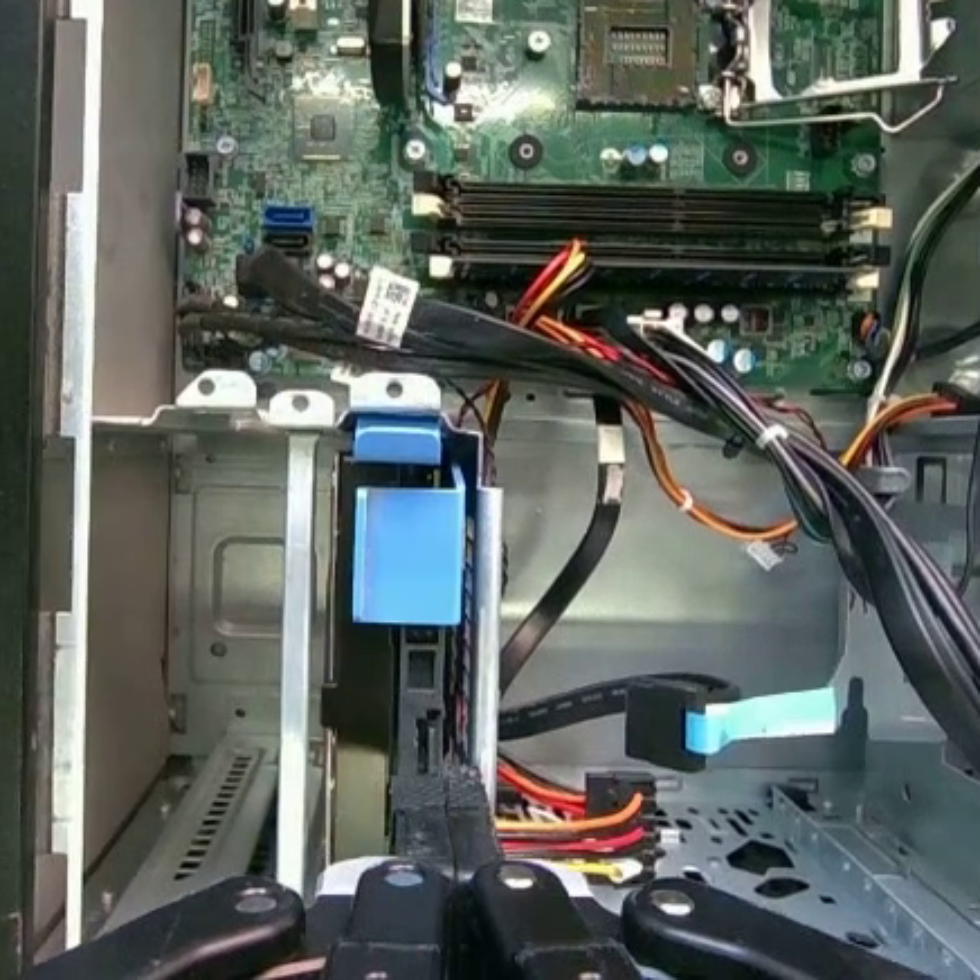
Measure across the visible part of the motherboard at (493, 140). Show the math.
Real span: about 24.2 cm
Endpoints: (186, 137), (880, 146)
Span in the image = sqrt((880 - 186)^2 + (146 - 137)^2) = 694 px
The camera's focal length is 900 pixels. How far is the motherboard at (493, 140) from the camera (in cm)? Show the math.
Depth = focal length * real span / span in the image = 900 * 24.2 / 694 = 31.4 cm
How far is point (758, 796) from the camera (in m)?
0.321
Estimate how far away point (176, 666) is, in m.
0.322
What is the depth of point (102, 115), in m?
0.231
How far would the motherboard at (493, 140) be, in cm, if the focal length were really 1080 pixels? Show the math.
Depth = focal length * real span / span in the image = 1080 * 24.2 / 694 = 37.7 cm
